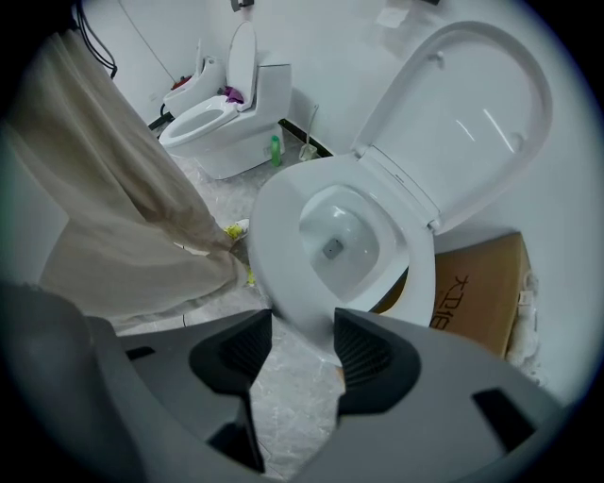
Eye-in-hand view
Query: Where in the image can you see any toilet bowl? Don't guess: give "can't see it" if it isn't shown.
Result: column 333, row 244
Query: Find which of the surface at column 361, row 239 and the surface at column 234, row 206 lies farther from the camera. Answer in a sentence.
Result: The surface at column 234, row 206 is more distant.
